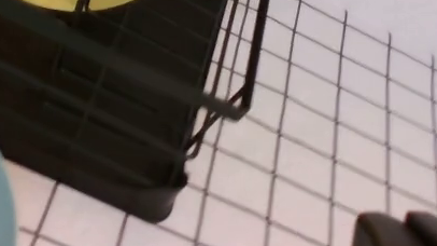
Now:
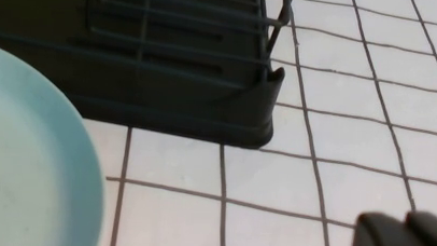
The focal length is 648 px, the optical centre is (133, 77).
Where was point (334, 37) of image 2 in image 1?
[256, 123]
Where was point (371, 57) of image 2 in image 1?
[279, 151]
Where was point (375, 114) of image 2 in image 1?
[260, 209]
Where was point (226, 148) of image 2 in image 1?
[130, 218]
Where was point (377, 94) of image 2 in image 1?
[269, 189]
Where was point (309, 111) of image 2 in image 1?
[208, 195]
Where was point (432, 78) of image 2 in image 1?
[321, 182]
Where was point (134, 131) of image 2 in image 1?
[59, 186]
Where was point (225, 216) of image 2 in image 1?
out of view
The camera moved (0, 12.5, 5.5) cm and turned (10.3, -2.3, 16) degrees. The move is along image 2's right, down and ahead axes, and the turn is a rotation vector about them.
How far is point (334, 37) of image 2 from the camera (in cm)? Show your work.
In image 1: (256, 123)
Lens distortion: small
Corrected for the turn = (256, 123) rotated by (-10.3, 2.3, -16) degrees = (311, 201)
Parallax in y = 201 - 37 = 164 px
Pixels from centre = 201 - 77 = 124 px
Depth = (focal length · move down - pixels from centre · move ahead) / parallax = (648 · 12.5 - 124 · 5.5) / 164 = (8100 - 682) / 164 = 7418 / 164 = 45.2 cm
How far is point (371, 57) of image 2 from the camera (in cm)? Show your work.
In image 1: (279, 151)
Lens distortion: small
Corrected for the turn = (279, 151) rotated by (-10.3, 2.3, -16) degrees = (344, 223)
Parallax in y = 223 - 57 = 166 px
Pixels from centre = 223 - 77 = 146 px
Depth = (focal length · move down - pixels from centre · move ahead) / parallax = (648 · 12.5 - 146 · 5.5) / 166 = (8100 - 803) / 166 = 7297 / 166 = 44.0 cm
